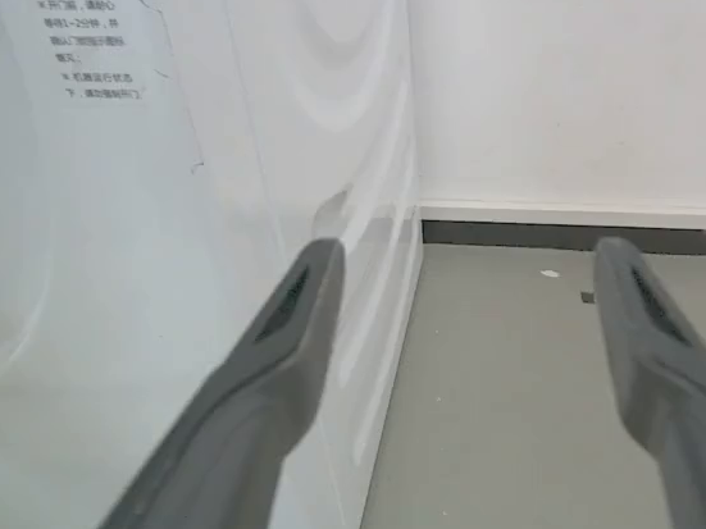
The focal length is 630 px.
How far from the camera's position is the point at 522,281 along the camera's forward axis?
81.6 cm

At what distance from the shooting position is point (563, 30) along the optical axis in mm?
675

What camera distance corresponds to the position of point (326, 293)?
10.2 cm

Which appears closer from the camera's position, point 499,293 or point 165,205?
point 165,205

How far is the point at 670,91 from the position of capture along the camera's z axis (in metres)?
0.68

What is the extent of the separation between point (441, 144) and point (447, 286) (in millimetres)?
186

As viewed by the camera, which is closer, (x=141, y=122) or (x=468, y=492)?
(x=141, y=122)

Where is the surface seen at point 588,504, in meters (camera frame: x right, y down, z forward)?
(0.216, 0.221, 0.567)

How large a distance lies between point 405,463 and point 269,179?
1.290ft

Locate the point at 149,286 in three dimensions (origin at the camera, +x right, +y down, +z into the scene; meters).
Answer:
(-0.093, 0.009, 0.314)

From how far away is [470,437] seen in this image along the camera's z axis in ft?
2.11

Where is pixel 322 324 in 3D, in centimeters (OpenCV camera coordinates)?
(-0.4, 0.9, 9.7)

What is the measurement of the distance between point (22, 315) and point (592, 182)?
0.65m

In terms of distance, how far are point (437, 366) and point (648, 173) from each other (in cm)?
36.1

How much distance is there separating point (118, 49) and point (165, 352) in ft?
0.52

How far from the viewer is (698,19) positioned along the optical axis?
628mm

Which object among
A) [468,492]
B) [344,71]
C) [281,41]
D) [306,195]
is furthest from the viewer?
[468,492]

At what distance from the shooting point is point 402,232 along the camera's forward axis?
713 mm

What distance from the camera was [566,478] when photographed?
1.938ft

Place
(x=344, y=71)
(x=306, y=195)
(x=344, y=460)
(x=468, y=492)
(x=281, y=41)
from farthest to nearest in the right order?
(x=468, y=492) → (x=344, y=460) → (x=344, y=71) → (x=306, y=195) → (x=281, y=41)

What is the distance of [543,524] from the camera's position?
1.833 ft

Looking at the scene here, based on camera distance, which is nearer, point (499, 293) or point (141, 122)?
point (141, 122)

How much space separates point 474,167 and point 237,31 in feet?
1.84
